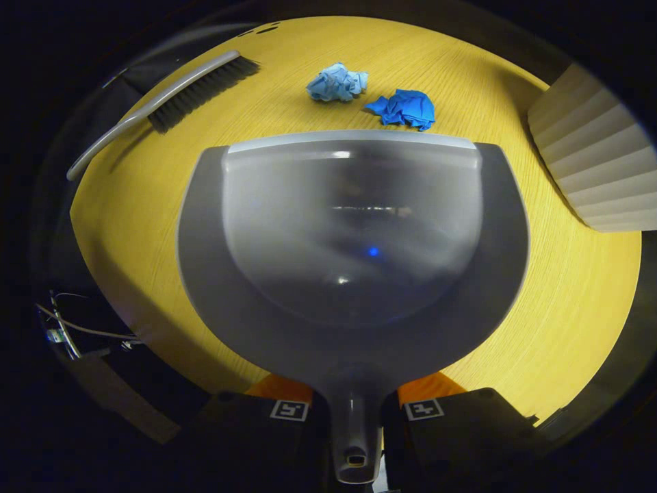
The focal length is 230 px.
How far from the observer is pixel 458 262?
0.128 metres

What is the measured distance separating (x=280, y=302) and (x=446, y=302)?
110 mm

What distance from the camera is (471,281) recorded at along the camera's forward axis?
118 millimetres

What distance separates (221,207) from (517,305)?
0.245 meters

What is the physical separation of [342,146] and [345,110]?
2.14 inches

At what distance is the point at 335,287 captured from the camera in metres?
0.139

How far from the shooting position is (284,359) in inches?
3.95

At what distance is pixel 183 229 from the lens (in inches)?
4.48

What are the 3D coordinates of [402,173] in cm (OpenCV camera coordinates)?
(4.8, -5.6, 13.3)

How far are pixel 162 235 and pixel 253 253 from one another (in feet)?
0.363

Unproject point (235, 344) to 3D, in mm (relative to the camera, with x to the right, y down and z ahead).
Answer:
(-50, 57, 97)

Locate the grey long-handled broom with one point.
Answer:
(184, 95)

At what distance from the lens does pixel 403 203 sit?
0.135 m

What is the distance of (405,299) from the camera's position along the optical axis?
0.132m

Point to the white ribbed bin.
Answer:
[602,163]

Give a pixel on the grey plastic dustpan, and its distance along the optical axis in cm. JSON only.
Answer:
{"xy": [349, 232], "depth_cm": 13.9}

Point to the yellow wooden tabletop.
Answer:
[568, 329]

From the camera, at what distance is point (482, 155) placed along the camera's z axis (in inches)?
4.86
